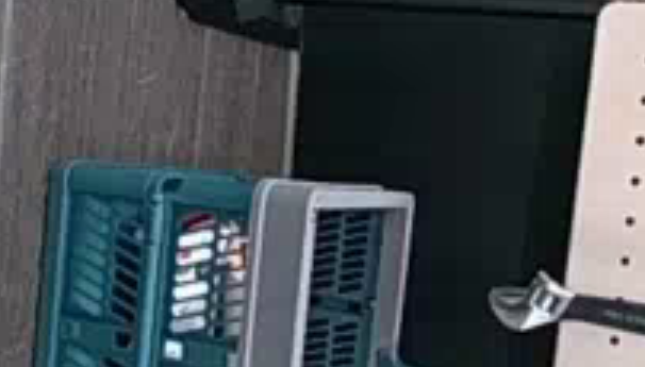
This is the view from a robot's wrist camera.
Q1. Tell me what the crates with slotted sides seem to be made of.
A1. They seem to be made of molded plastic.

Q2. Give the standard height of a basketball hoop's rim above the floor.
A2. 10 feet (about 3.05 meters)

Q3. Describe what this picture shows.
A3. Teal and gray plastic crates with slotted sides sit beside a black surface, with a metal-headed wrench with a dark handle on the right next to a pale panel with a row of small holes, and a gray wood-like surface on the left.

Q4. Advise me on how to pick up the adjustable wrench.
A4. Grip it firmly by its dark handle, keeping clear of the heavy metal head so it doesn't tip.

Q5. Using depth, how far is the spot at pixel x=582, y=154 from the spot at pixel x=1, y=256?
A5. Close to 383 millimetres.

